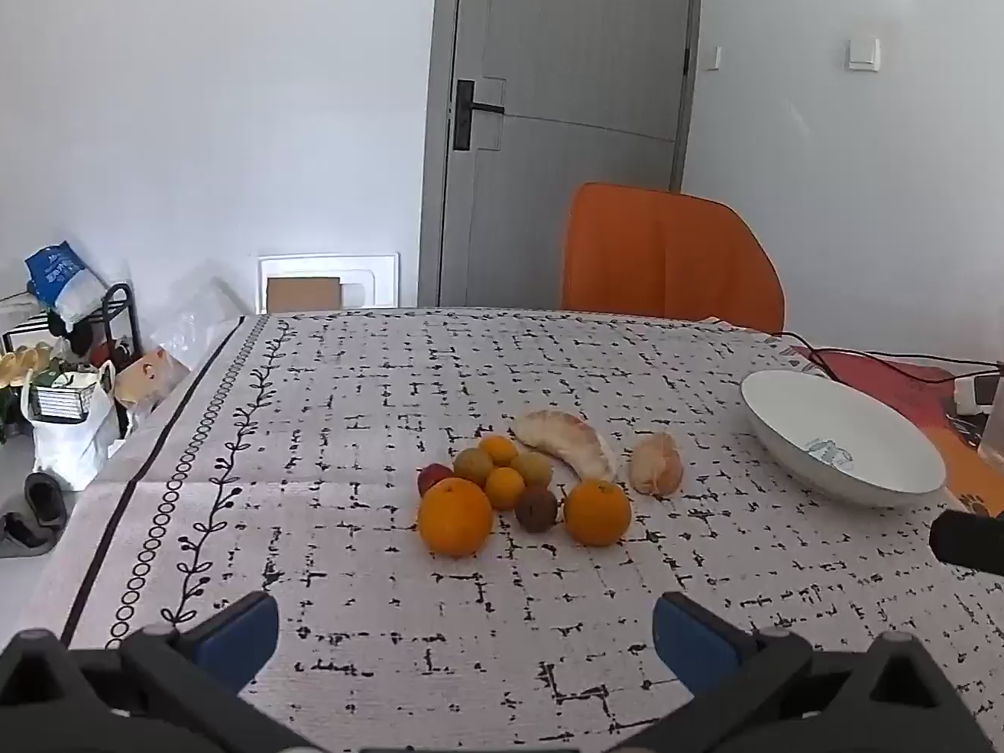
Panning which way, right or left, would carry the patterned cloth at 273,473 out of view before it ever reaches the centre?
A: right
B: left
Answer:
A: right
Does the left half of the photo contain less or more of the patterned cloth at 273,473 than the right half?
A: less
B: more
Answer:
B: more
